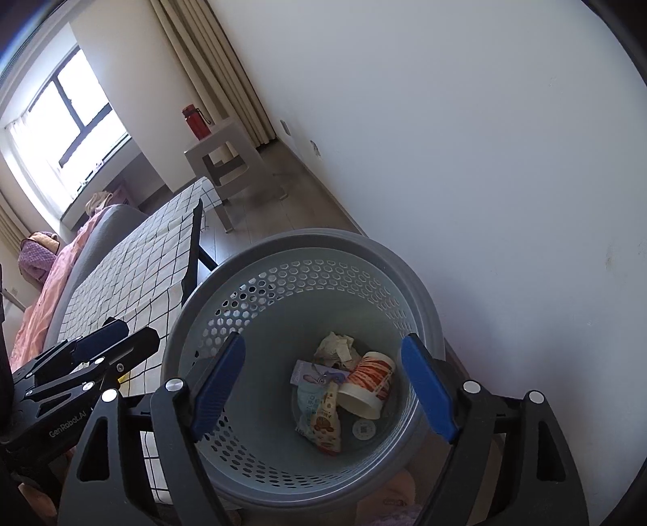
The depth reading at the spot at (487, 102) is 13 centimeters.
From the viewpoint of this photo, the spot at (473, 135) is 17 centimeters away.
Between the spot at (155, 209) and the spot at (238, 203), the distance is 129 centimeters.
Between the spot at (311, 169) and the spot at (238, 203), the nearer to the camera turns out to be the spot at (311, 169).
